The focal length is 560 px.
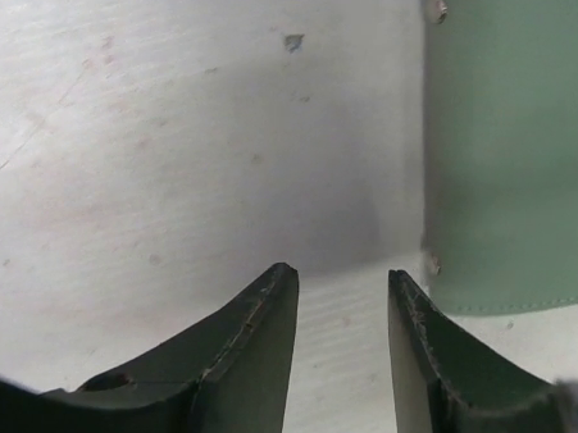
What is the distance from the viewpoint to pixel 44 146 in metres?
0.141

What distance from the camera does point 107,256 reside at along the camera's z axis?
0.513ft

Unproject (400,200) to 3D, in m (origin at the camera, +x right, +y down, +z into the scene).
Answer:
(0.033, -0.005, 0.159)

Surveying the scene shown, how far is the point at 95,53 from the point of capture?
0.433ft

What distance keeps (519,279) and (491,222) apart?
0.024 metres

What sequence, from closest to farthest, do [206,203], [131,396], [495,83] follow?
[131,396] < [495,83] < [206,203]

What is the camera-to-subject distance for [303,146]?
0.149m

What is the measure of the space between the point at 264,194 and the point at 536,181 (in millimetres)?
74

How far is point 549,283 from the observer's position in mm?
161

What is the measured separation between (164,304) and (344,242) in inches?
2.16

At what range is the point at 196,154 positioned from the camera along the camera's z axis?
0.146m

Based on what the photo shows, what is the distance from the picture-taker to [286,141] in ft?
0.483

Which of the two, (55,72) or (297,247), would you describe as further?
(297,247)

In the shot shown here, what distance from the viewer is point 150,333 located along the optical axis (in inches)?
6.68

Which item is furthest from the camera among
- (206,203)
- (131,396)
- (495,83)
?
(206,203)

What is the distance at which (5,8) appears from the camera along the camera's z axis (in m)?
0.126

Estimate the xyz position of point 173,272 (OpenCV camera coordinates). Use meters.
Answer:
(-0.032, 0.016, 0.161)

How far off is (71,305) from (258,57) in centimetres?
8.6

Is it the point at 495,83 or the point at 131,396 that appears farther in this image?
the point at 495,83

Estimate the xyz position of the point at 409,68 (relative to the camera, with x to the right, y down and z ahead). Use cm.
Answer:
(3.2, -3.9, 14.2)

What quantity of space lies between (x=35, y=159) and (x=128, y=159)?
2.1cm

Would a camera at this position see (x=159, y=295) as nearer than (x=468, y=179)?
No

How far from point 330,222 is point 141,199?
0.051 meters
